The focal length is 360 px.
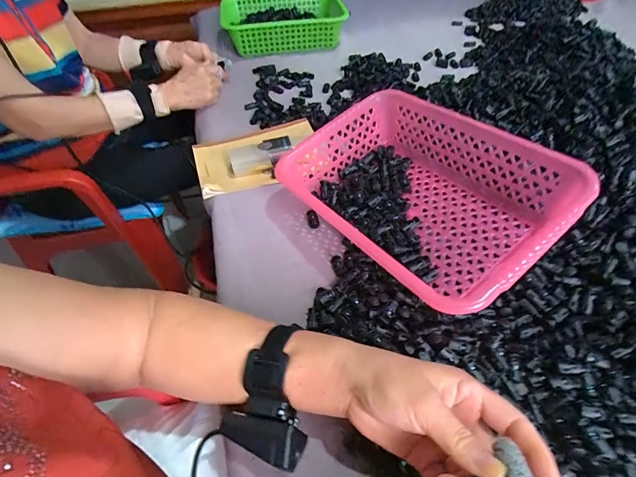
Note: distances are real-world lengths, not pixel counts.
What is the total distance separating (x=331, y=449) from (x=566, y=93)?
54.9 centimetres

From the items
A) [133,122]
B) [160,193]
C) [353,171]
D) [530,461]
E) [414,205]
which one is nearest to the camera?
[530,461]

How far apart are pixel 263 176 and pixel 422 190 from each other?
0.826 feet

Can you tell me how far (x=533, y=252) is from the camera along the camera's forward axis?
1.052 ft

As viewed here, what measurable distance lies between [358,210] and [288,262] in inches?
4.59

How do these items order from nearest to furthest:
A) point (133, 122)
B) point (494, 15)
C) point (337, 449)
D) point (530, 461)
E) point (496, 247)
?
point (530, 461), point (337, 449), point (496, 247), point (133, 122), point (494, 15)

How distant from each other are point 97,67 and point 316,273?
862 millimetres

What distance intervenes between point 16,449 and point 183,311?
166mm

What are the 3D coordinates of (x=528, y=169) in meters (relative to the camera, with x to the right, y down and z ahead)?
(0.235, -0.077, 0.405)

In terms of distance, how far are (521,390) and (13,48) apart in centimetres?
86.4

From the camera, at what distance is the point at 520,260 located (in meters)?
0.32

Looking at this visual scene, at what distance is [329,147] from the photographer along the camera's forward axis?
0.51m

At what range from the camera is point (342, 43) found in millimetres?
881

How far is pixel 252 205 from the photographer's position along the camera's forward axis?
528 millimetres

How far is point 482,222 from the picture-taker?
0.44 metres

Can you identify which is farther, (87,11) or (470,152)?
(87,11)

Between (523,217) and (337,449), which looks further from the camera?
(523,217)

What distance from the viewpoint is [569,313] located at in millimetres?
366

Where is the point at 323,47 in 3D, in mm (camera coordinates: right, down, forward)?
(13, -471, 893)

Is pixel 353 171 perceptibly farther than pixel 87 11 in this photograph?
No

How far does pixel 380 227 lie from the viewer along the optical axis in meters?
0.46

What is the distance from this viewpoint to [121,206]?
81.5cm

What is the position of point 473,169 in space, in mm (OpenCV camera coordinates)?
(199, -88, 462)
